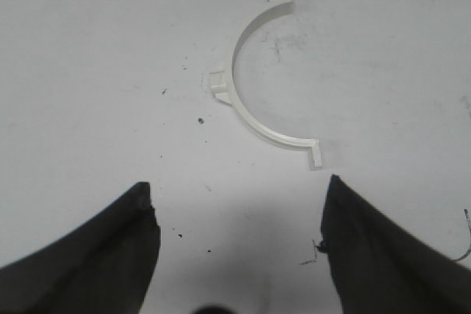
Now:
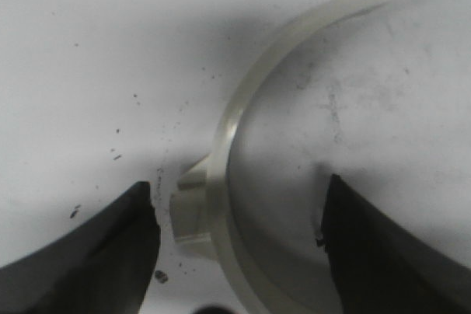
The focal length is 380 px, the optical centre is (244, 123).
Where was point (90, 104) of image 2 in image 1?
[175, 47]
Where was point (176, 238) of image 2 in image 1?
[210, 97]
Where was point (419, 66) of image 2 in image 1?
[310, 33]
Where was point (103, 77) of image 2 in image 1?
[181, 37]
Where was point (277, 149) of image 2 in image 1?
[253, 65]
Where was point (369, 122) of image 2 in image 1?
[292, 54]
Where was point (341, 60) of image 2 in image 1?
[279, 30]
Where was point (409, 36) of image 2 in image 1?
[305, 22]
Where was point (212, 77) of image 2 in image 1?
[226, 37]
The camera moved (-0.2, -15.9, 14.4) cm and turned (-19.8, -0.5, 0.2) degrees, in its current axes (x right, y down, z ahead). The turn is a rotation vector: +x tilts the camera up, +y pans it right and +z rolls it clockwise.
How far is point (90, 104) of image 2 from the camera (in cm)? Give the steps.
Match in image 1: (175, 47)
Lens distortion: small
Without the rotation = (175, 47) rotated by (19.8, 0.5, -0.2) degrees = (168, -106)
Parallax in y = -106 - 104 = -210 px
Pixels from centre = -106 - 123 = -229 px
Depth = (focal length * move down - pixels from centre * move ahead) / parallax = (380 * (-15.9) - (-229) * 14.4) / (-210) = (-6042 - (-3297.6)) / (-210) = -2744.4 / (-210) = 13.1 cm
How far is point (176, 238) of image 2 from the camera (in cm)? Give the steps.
Match in image 1: (210, 97)
Lens distortion: small
Without the rotation = (210, 97) rotated by (19.8, 0.5, -0.2) degrees = (210, -44)
Parallax in y = -44 - 238 = -282 px
Pixels from centre = -44 - 123 = -167 px
Depth = (focal length * move down - pixels from centre * move ahead) / parallax = (380 * (-15.9) - (-167) * 14.4) / (-282) = (-6042 - (-2404.8)) / (-282) = -3637.2 / (-282) = 12.9 cm
